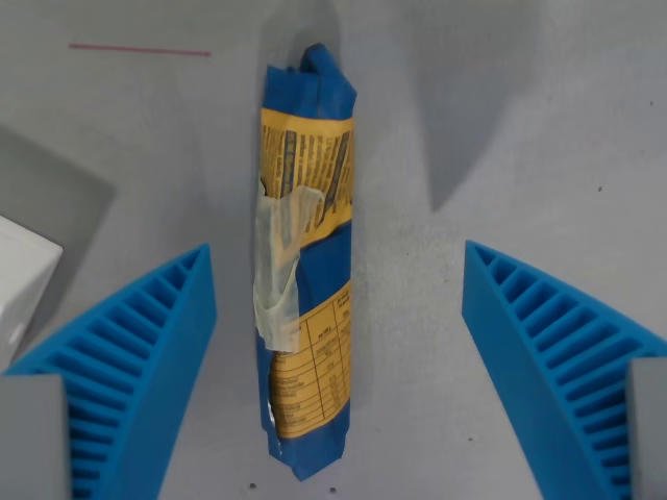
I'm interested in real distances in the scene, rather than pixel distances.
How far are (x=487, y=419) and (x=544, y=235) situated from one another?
87 millimetres

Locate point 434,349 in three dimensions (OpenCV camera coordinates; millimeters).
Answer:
(40, 38, 258)

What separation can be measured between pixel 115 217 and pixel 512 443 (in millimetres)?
191

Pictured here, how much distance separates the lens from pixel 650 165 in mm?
225

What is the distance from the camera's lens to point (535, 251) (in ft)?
0.79

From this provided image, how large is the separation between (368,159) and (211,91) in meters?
0.06

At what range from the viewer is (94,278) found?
9.52 inches

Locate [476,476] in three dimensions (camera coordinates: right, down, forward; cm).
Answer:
(6.3, 10.0, 28.6)

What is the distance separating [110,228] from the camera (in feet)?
0.77

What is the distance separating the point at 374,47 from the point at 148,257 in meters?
0.11

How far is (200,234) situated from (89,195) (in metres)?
0.04

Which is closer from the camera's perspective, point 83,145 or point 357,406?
point 83,145

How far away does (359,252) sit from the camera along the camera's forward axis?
23.8 centimetres

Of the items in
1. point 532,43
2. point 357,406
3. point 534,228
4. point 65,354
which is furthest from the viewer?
point 357,406

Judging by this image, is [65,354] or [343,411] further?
[343,411]

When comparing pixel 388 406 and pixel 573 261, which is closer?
pixel 573 261

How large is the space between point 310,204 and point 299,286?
0.03 metres

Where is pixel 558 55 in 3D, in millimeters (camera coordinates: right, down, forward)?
(73, -66, 208)

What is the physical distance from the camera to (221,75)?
210 millimetres

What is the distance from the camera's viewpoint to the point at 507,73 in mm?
211

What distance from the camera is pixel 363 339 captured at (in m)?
0.26

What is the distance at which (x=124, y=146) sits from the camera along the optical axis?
220 millimetres

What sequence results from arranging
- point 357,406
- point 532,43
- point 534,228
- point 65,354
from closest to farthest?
1. point 65,354
2. point 532,43
3. point 534,228
4. point 357,406
